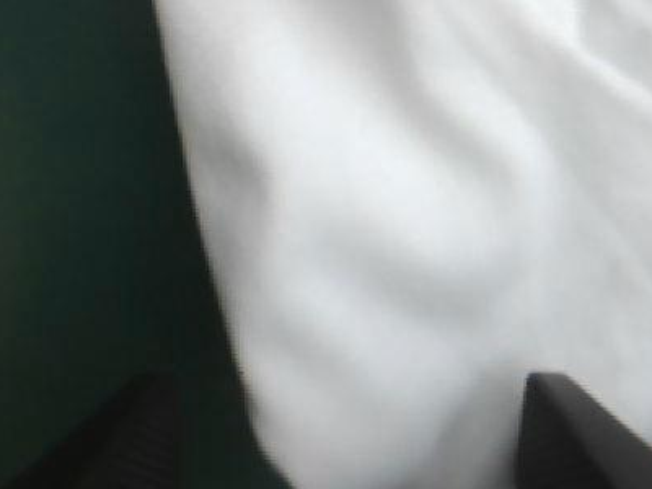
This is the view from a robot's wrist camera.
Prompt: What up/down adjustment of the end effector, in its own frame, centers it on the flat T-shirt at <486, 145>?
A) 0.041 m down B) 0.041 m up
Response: B

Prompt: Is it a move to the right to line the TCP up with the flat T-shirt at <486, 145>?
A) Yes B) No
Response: A

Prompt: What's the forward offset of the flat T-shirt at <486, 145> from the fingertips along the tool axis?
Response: 0.012 m.

